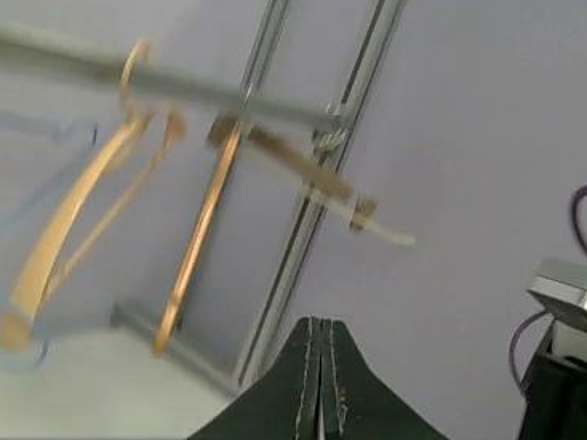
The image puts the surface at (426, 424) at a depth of 3.1 inches.
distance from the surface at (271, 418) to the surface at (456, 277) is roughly 34.9 inches
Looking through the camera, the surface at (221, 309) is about 48.0 inches away.
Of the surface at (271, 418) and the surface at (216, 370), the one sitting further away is the surface at (216, 370).
